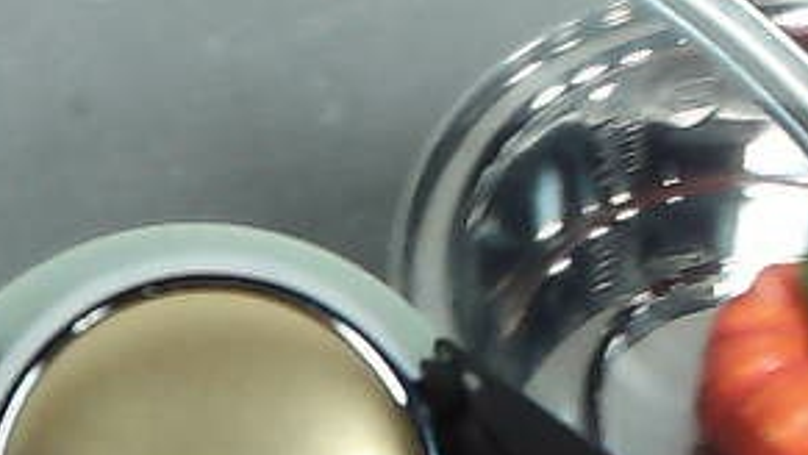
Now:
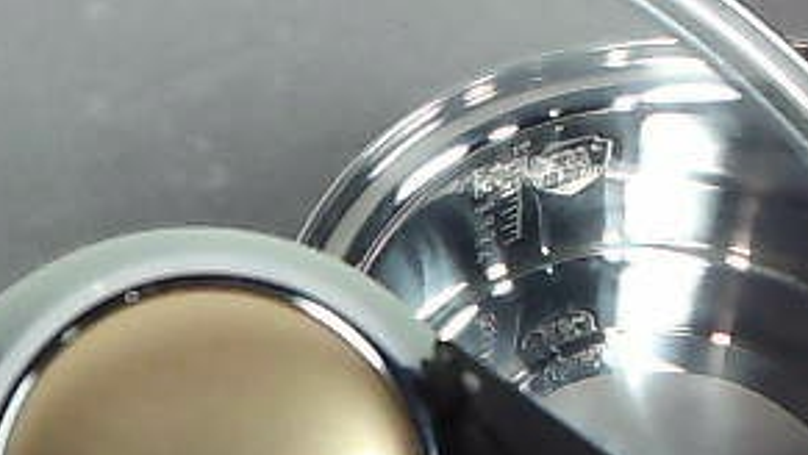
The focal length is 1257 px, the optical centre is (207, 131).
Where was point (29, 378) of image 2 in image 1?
moved
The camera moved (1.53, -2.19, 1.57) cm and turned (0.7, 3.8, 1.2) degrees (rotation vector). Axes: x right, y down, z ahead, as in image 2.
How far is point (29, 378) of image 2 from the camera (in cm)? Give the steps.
In image 1: it moved, so can't triangulate
Depth by eye ≈ 11.1 cm
